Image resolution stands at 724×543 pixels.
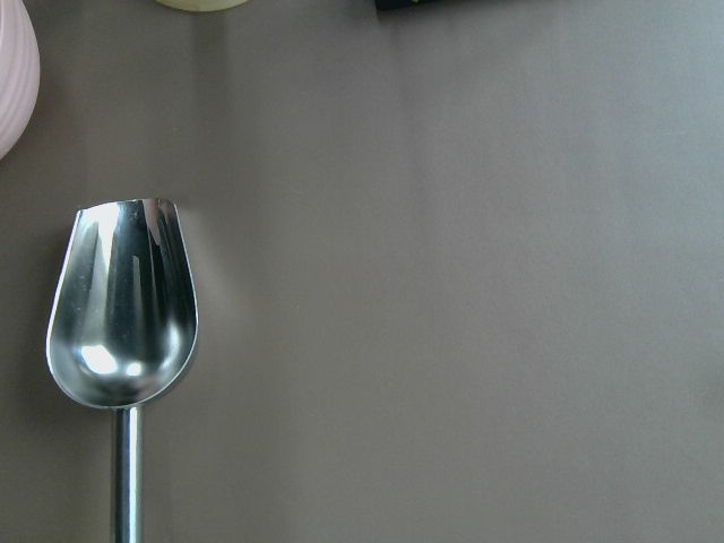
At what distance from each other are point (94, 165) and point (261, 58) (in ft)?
0.49

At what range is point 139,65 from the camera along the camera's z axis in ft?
1.30

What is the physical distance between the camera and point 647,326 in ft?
1.23

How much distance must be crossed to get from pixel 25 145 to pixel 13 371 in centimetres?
16.7

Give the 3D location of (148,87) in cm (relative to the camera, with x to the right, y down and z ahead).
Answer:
(-16.2, -13.7, 39.4)

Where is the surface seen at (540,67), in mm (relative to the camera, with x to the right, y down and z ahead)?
(133, -153, 394)

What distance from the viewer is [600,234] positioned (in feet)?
1.25

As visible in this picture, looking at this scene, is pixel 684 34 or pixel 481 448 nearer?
pixel 481 448

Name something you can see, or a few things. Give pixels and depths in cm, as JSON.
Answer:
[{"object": "scoop", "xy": [122, 304], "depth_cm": 36.3}]

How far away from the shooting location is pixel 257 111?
39.2 centimetres

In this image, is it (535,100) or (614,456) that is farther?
(535,100)

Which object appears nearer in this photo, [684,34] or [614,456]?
[614,456]

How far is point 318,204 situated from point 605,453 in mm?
270

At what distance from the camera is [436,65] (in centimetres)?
39.5

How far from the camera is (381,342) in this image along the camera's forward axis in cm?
37.5

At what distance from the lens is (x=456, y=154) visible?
38.8 centimetres

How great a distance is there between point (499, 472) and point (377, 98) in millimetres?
284

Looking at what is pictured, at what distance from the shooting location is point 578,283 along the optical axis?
1.241 ft
